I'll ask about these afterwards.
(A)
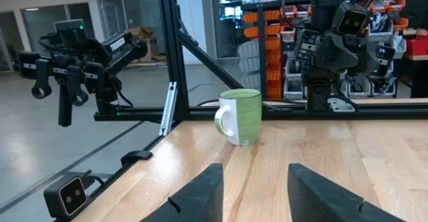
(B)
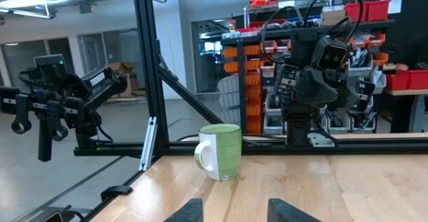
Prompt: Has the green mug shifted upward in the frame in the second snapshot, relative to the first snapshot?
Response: no

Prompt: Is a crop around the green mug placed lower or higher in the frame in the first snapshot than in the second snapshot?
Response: higher

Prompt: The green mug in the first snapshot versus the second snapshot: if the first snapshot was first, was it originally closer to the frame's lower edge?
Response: no

